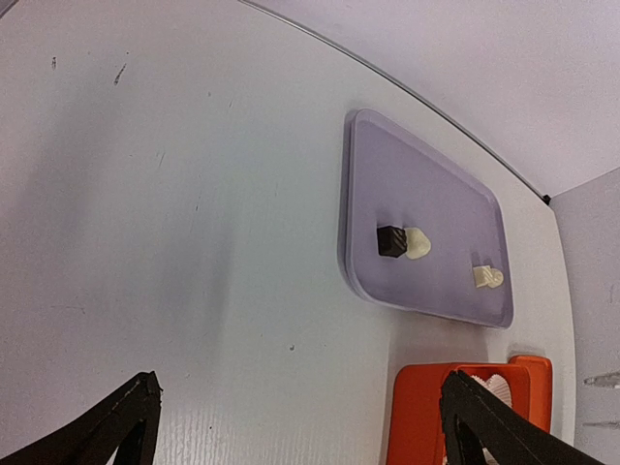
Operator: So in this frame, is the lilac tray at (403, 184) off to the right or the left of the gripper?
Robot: Right.
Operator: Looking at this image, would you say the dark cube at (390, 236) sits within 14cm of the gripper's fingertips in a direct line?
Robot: No.
